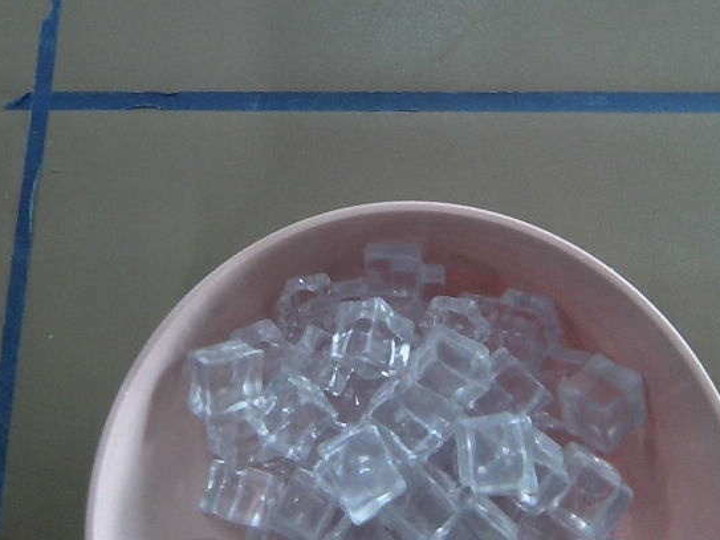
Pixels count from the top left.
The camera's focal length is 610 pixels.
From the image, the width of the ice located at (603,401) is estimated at 3 centimeters.
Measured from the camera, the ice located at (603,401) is 22 centimeters away.
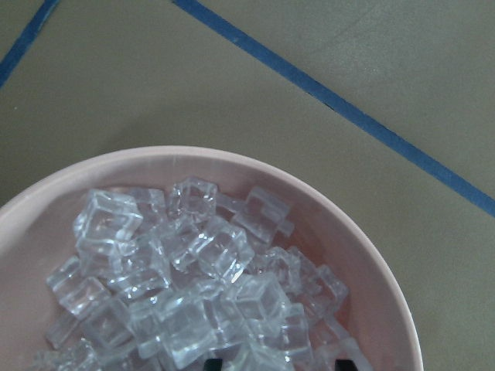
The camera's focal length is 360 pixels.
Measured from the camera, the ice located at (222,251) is 17 centimeters away.
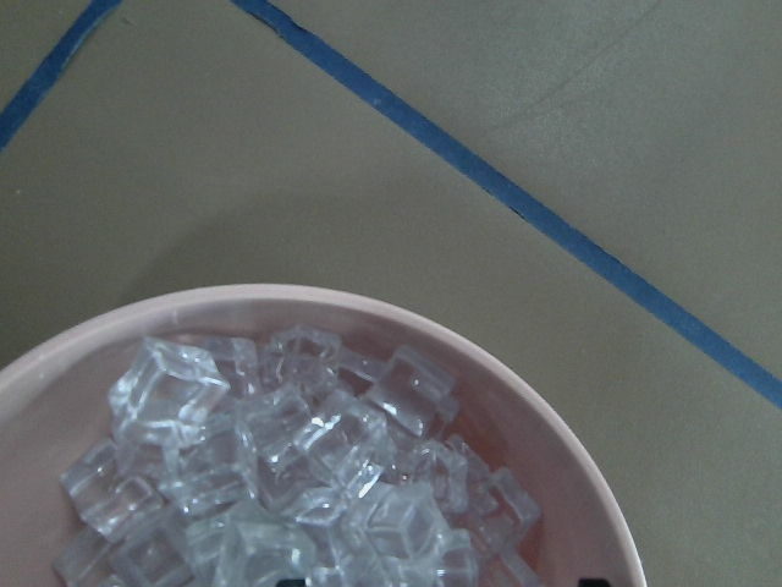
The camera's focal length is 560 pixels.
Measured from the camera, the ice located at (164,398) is 17 centimeters away.
